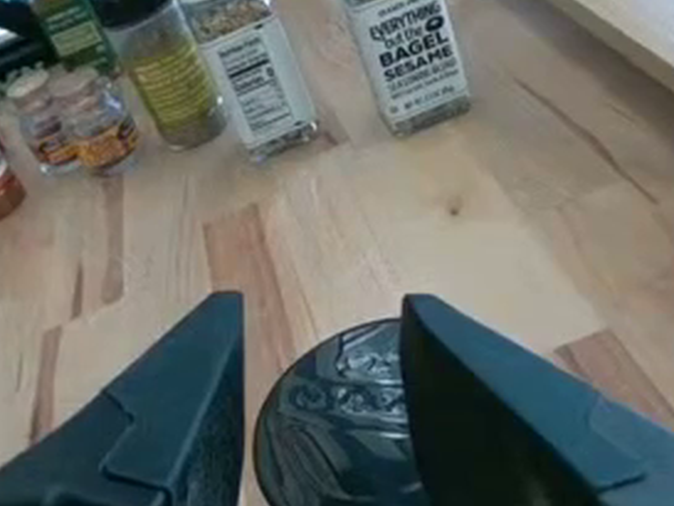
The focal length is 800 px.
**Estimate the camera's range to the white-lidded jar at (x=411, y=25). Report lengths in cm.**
37.1cm

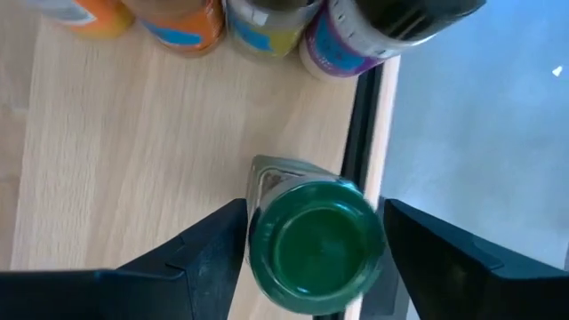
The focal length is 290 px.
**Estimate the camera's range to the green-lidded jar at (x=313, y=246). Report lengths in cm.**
8.8cm

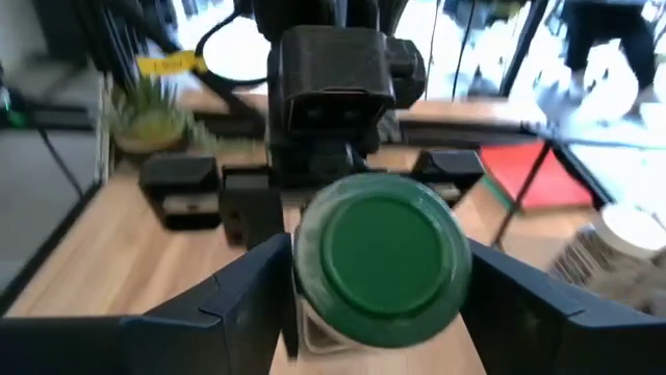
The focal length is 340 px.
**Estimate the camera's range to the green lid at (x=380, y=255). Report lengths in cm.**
7.9cm

